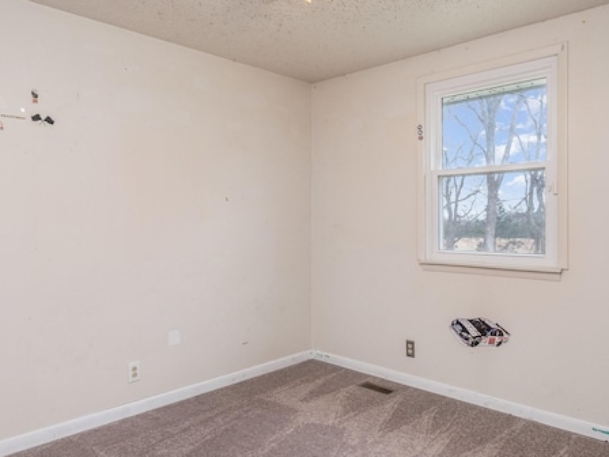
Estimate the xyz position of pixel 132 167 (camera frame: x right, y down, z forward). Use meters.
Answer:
(-1.10, -0.39, 2.95)

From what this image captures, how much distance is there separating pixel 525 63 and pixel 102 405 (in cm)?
335

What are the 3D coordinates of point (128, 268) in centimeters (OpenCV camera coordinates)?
(-112, 25, 295)

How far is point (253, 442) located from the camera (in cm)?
262

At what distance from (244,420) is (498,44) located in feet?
9.49

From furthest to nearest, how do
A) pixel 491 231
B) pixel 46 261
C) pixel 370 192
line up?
pixel 370 192
pixel 491 231
pixel 46 261

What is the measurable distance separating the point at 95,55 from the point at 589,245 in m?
3.12

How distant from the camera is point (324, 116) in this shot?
13.2 feet

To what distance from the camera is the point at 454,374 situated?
326cm

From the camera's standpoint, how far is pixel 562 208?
9.05 ft

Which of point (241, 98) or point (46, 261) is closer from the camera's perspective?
point (46, 261)

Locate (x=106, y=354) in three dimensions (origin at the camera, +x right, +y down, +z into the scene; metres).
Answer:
(-1.21, 0.77, 2.86)

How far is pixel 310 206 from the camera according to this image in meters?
4.15

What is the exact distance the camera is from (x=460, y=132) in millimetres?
3263

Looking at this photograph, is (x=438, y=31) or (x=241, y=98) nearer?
(x=438, y=31)

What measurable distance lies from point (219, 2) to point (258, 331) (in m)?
2.40

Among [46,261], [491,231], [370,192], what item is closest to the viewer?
[46,261]

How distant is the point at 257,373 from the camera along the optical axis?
369 centimetres

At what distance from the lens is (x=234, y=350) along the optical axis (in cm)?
356

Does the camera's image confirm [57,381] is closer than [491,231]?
Yes

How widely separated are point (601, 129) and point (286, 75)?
91.8 inches

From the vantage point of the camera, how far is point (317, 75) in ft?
12.7

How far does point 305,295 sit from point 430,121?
1811 mm
